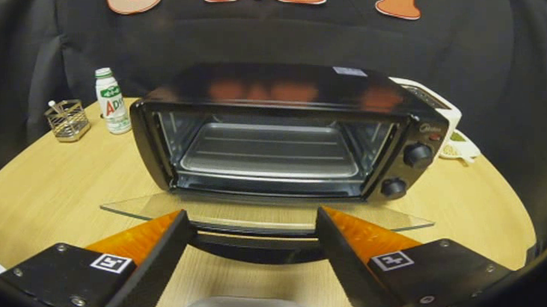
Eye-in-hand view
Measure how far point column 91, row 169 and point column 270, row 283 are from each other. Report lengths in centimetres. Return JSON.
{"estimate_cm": 42}
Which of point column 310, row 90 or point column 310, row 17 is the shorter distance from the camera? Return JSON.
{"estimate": "point column 310, row 90"}
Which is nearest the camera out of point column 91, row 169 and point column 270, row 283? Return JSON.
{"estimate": "point column 270, row 283"}
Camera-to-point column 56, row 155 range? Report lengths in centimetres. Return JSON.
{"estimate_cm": 42}
